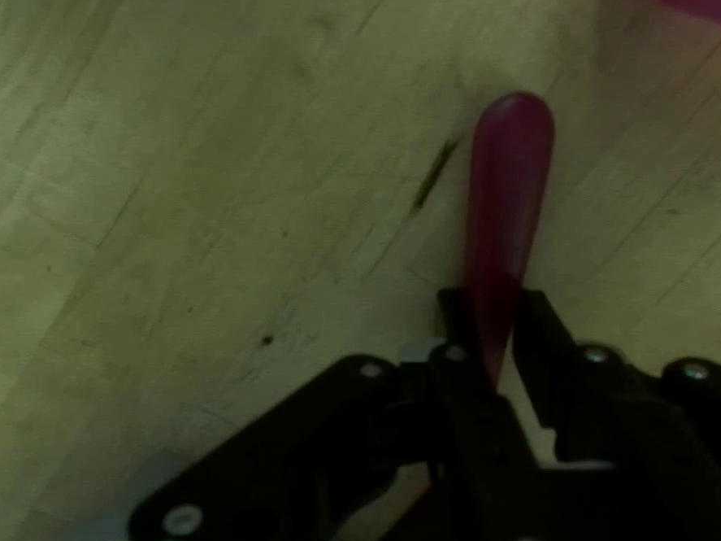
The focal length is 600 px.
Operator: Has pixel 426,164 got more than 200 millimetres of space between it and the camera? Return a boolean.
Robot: False
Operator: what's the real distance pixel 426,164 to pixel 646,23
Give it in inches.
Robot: 2.5
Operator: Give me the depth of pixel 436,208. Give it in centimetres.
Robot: 16.1
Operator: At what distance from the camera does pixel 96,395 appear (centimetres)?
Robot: 17.7
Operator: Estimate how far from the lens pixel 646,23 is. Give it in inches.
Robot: 5.7
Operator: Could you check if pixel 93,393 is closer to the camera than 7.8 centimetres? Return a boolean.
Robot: False
